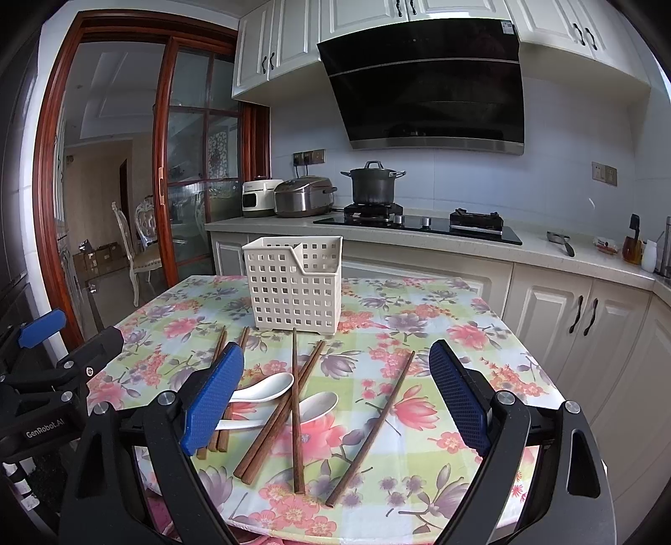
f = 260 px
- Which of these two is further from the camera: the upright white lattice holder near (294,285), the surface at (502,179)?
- I think the surface at (502,179).
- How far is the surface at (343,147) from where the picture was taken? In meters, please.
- Close to 1.417 m.
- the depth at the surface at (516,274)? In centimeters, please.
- 64.1 cm, roughly.
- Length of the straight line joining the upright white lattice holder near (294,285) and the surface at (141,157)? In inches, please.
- Somewhere around 204.0 in.
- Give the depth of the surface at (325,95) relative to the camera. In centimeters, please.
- About 135.3 cm.
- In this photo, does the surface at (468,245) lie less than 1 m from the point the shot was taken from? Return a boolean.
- True
